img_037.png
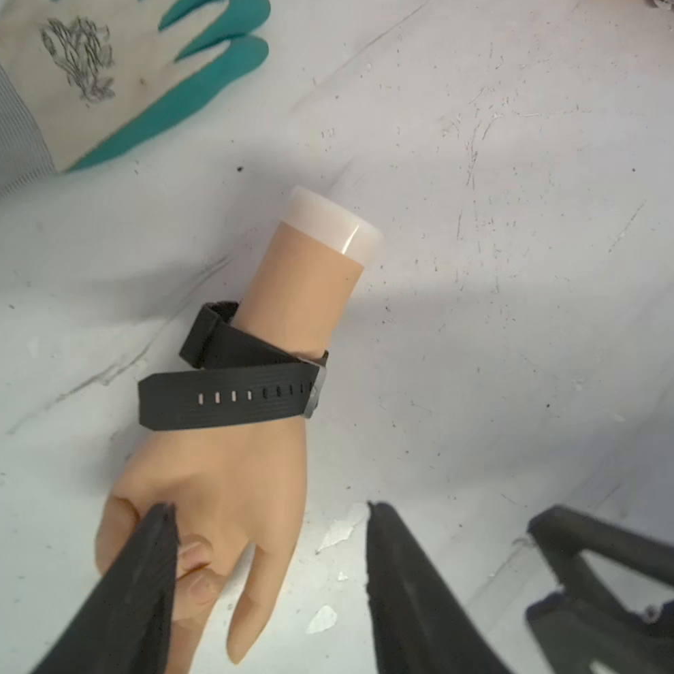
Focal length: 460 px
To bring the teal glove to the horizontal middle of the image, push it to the right.
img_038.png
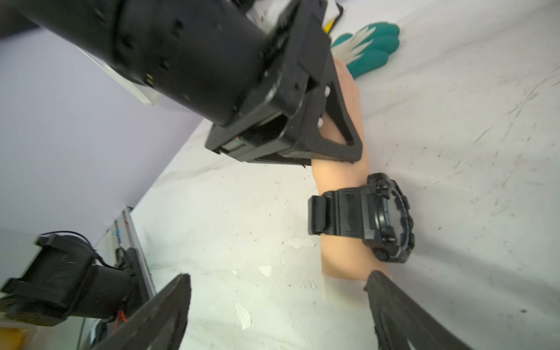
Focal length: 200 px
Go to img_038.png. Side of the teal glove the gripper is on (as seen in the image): left
